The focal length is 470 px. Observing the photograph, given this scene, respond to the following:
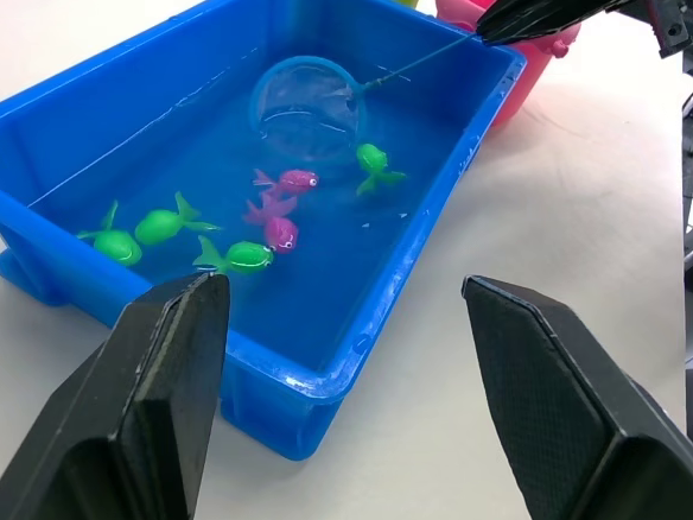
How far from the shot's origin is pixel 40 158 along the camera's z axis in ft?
0.65

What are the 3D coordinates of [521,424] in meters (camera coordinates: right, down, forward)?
(0.028, 0.026, 0.074)

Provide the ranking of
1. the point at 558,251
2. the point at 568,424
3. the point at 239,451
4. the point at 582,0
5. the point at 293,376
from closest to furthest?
the point at 568,424
the point at 293,376
the point at 239,451
the point at 582,0
the point at 558,251

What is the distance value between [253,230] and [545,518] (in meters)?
0.19

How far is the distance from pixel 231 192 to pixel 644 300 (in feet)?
0.86

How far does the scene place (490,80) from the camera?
0.950 feet

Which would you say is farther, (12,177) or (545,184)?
(545,184)

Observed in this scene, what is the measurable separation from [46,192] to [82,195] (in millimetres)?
17

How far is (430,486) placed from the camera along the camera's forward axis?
18.9cm

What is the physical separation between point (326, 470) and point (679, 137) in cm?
44.5

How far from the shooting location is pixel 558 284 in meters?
0.29

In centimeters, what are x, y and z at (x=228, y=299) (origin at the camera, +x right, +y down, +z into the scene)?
(-2.6, 0.9, 10.0)

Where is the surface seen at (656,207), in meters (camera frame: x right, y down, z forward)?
(0.239, -0.041, 0.365)

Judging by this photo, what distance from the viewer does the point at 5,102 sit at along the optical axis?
6.99 inches

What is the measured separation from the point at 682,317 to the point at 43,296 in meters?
0.36

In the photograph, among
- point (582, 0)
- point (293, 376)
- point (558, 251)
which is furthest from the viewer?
point (558, 251)

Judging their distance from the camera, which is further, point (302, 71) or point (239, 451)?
point (302, 71)

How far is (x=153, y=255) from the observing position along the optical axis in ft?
0.71

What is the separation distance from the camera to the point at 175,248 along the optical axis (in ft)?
0.72

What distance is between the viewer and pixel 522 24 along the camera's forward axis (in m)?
0.25

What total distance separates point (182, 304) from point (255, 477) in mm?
131

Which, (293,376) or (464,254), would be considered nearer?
(293,376)

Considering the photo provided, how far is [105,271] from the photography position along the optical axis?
0.469 ft
